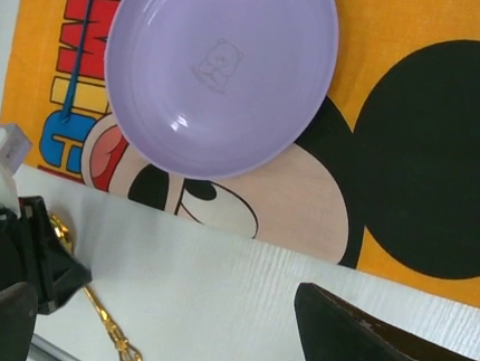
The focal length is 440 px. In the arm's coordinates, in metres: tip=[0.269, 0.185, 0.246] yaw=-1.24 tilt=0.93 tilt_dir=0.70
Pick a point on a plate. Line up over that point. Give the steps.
Plate: pixel (223, 44)
Going straight down, the gripper lands at: (287, 248)
Offset right in the image ≈ -0.054 m
Offset up in the image ≈ 0.171 m
Image right, in the arm's axes = (cos(yaw), sin(yaw)) = (cos(-1.24), sin(-1.24)) = (0.325, -0.946)
Image up, in the arm's axes = (-sin(yaw), cos(yaw)) = (0.946, 0.325)
Move = offset right × image right + offset up × image up = -0.054 × (0.325, -0.946) + 0.171 × (0.946, 0.325) = (0.144, 0.107) m
Target = tip + move = (0.269, 0.185) + (0.144, 0.107) = (0.413, 0.292) m
Distance to move = √(0.144² + 0.107²) = 0.179 m
Lined up to begin with (within 0.02 m)? 0.179 ≥ 0.02, so no
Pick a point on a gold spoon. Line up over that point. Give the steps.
Gold spoon: pixel (132, 359)
Going straight down, the gripper lands at: (287, 248)
Offset right in the image ≈ -0.152 m
Offset up in the image ≈ -0.116 m
Image right, in the arm's axes = (cos(yaw), sin(yaw)) = (cos(-1.24), sin(-1.24)) = (0.325, -0.946)
Image up, in the arm's axes = (-sin(yaw), cos(yaw)) = (0.946, 0.325)
Move = offset right × image right + offset up × image up = -0.152 × (0.325, -0.946) + (-0.116) × (0.946, 0.325) = (-0.159, 0.106) m
Target = tip + move = (0.269, 0.185) + (-0.159, 0.106) = (0.110, 0.291) m
Distance to move = √((-0.159)² + 0.106²) = 0.191 m
Lined up to begin with (within 0.02 m)? 0.191 ≥ 0.02, so no
